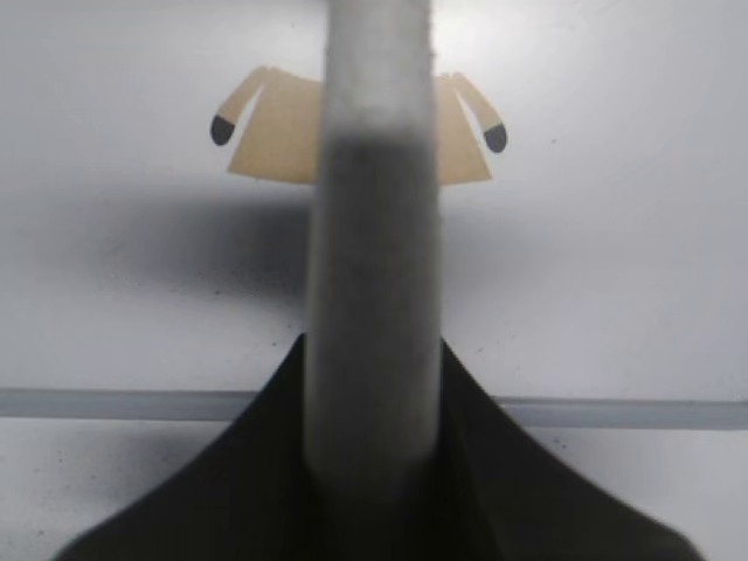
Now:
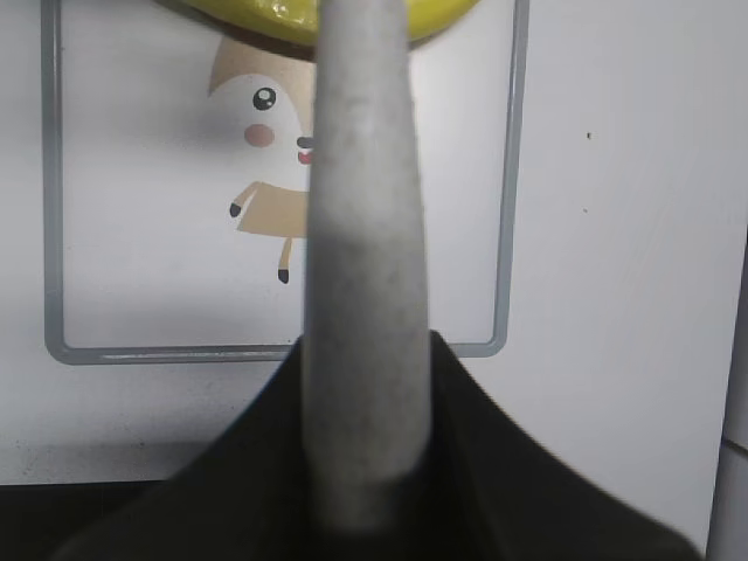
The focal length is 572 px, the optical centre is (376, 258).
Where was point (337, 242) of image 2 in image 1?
moved
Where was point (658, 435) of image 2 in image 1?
out of view
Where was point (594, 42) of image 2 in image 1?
out of view
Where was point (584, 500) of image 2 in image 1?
on the gripper
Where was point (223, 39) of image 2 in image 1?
out of view
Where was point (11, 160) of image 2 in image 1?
out of view
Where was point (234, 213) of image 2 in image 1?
[220, 137]
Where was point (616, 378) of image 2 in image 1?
out of view
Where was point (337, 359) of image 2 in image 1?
moved
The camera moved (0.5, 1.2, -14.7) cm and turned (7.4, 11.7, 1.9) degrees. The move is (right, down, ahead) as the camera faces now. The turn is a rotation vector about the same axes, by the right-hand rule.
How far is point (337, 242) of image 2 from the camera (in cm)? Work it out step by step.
In image 1: it moved, so can't triangulate
Depth ≈ 7.7 cm
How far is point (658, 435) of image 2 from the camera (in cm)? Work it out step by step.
In image 1: out of view, so can't triangulate
Depth ≈ 33.1 cm
